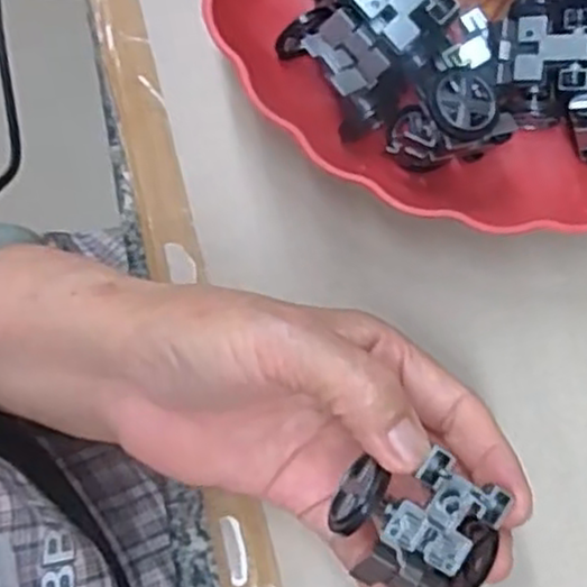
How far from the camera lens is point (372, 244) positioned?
0.331m

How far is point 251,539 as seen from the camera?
1.070 feet

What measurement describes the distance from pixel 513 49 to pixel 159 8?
152mm

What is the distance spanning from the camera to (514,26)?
1.008 feet

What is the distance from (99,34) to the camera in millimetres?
359

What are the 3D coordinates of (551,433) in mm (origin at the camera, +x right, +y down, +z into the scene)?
(100, 54, 309)

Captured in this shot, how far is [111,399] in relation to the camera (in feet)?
0.940

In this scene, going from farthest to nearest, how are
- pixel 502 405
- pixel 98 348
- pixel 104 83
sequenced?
pixel 104 83 > pixel 502 405 > pixel 98 348

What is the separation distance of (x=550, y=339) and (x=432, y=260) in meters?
0.057

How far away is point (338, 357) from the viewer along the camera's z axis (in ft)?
0.799

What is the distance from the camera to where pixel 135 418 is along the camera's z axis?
0.939 ft

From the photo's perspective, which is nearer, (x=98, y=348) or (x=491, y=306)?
(x=98, y=348)

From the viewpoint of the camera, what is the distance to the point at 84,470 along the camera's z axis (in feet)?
1.220

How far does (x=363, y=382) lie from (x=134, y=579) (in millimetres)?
167

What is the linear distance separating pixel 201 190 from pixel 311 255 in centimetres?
5.2

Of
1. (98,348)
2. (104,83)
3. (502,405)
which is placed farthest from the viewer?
(104,83)

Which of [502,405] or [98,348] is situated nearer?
[98,348]

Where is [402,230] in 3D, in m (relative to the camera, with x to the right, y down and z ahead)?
(0.045, -0.026, 0.329)

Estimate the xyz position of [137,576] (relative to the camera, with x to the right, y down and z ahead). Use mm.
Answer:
(-60, 113, 357)

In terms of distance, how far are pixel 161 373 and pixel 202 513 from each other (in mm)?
85

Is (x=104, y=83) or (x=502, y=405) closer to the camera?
(x=502, y=405)

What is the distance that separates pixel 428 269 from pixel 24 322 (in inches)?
5.81

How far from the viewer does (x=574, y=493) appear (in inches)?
12.03
